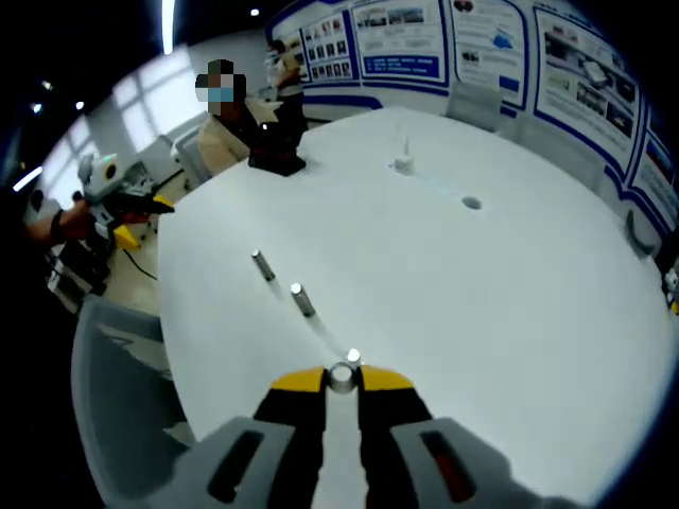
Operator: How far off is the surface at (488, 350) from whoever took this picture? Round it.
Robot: 21cm
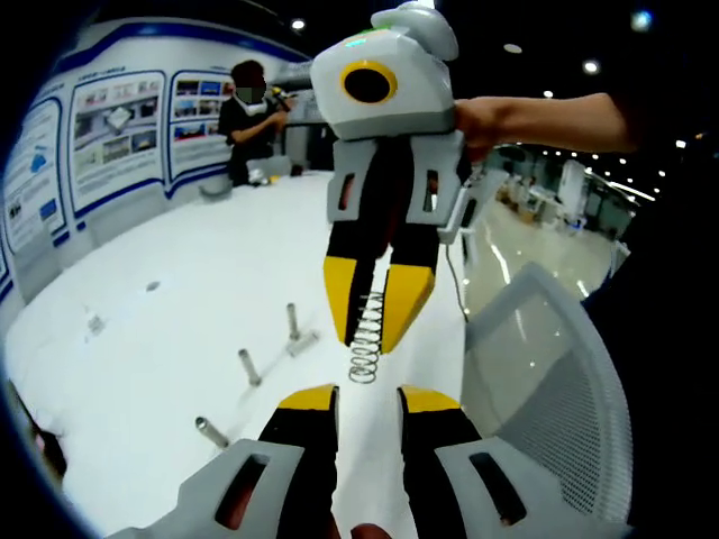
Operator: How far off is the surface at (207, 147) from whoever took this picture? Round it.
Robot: 179cm
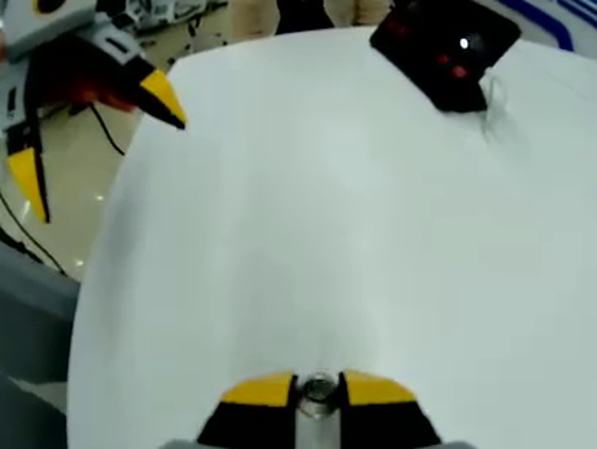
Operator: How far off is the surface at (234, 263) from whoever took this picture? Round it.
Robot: 23cm
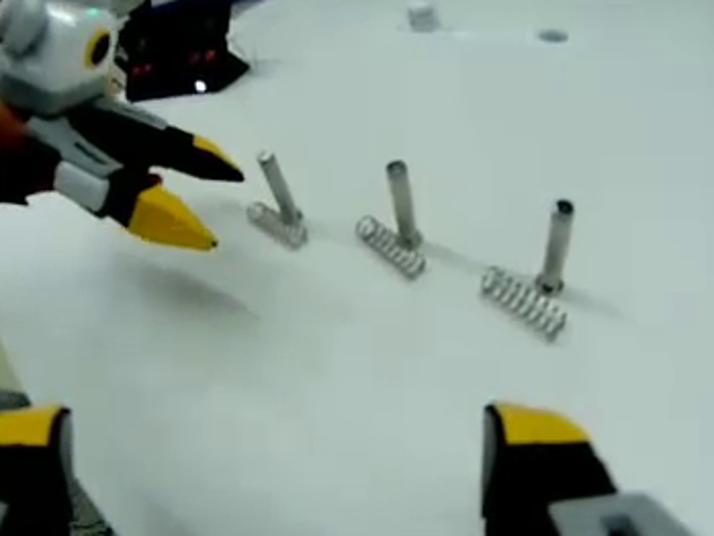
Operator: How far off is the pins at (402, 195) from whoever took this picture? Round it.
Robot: 24cm
